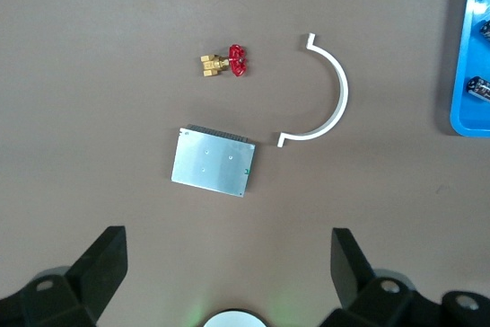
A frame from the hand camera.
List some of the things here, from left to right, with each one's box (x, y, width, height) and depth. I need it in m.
silver metal box: [171, 125, 84, 72]; 0.596 m
brass valve: [200, 55, 30, 21]; 0.578 m
white curved handle: [277, 33, 71, 114]; 0.582 m

